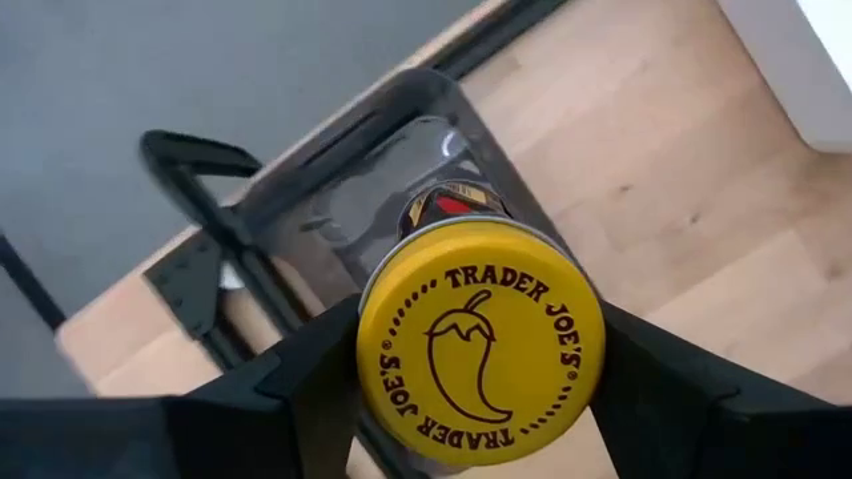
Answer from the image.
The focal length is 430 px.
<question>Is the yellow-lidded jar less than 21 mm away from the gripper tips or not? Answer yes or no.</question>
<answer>No</answer>
